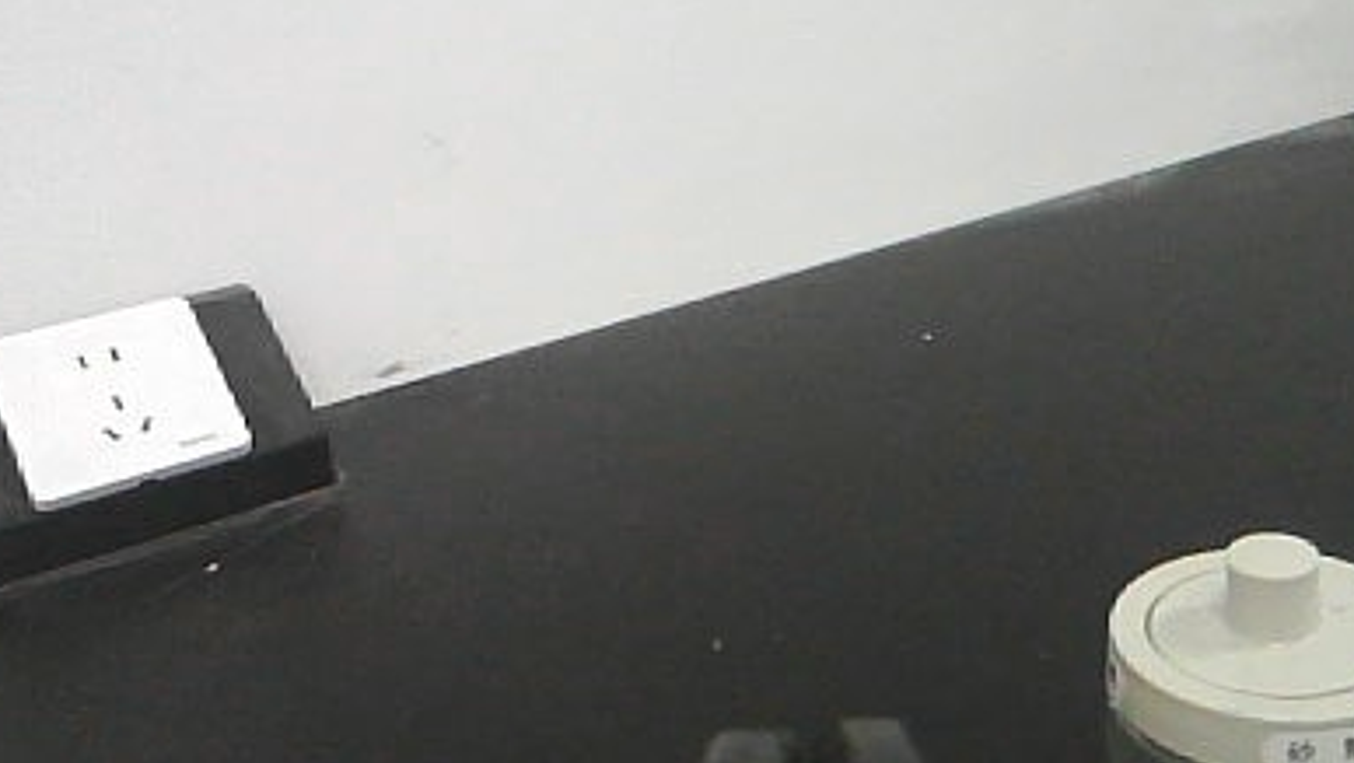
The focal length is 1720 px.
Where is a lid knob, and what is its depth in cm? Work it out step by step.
Pixel: (1275, 607)
Endpoints: (1271, 533), (1271, 642)
Size in pixels = 642 − 533 = 109 px
Physical size ≈ 2.7 cm
Depth = focal length × physical size ÷ size in pixels = 1720 × 2.7 ÷ 109 = 42.6 cm
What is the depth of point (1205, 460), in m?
0.687
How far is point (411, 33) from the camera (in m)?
0.780
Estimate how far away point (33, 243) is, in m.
0.723
